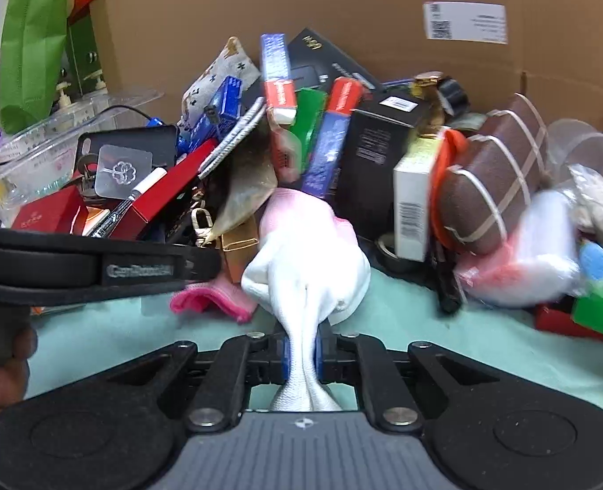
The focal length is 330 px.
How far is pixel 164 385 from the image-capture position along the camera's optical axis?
0.217 ft

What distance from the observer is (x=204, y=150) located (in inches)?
11.87

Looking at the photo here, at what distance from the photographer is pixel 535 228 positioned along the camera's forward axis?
18.5 cm

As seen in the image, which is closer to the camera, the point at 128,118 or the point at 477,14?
the point at 477,14

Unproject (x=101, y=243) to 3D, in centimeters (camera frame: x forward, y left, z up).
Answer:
(8.4, 5.9, 0.0)

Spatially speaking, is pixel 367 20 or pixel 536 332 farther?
pixel 367 20

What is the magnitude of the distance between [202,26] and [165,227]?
1.010ft

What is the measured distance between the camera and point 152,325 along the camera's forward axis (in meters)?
0.215

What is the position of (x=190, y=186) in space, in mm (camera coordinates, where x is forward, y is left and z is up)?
(267, 95, 50)

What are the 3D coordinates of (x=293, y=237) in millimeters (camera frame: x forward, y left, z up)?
(165, 4, 4)

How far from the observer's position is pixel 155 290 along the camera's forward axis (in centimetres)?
10.9

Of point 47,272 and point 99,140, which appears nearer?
point 47,272

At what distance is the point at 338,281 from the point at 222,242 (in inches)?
3.50

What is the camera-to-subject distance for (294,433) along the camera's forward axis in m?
0.053

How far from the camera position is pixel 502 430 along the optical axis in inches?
1.78

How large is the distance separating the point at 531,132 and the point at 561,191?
0.055 meters

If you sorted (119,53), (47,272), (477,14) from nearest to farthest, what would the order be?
1. (47,272)
2. (477,14)
3. (119,53)

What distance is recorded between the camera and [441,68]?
27.8 cm

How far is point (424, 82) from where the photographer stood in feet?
0.871

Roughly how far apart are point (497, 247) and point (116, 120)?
0.460 meters

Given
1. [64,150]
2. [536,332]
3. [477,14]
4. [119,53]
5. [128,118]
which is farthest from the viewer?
[119,53]

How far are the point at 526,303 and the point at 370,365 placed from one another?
0.536ft

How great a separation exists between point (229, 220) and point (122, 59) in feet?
1.601
